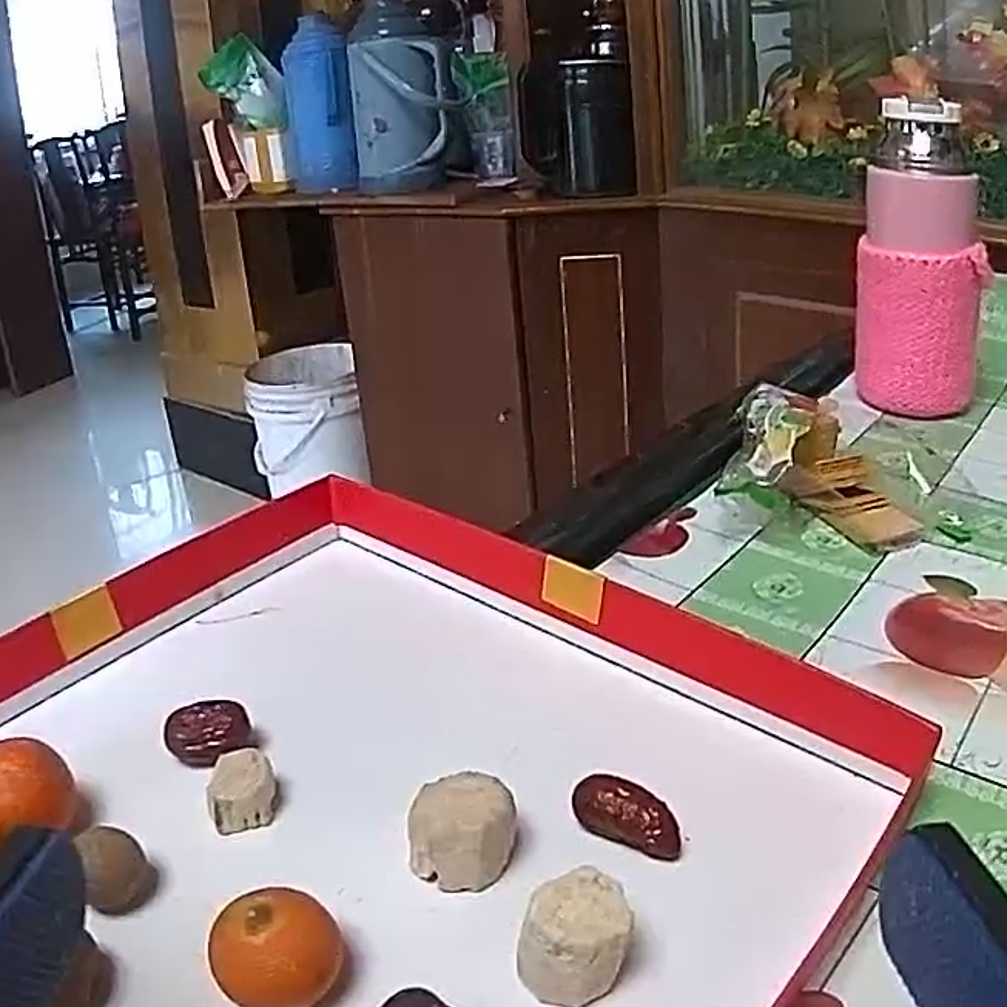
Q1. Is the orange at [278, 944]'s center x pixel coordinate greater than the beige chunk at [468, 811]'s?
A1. no

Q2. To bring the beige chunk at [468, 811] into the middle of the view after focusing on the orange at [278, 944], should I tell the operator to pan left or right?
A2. right

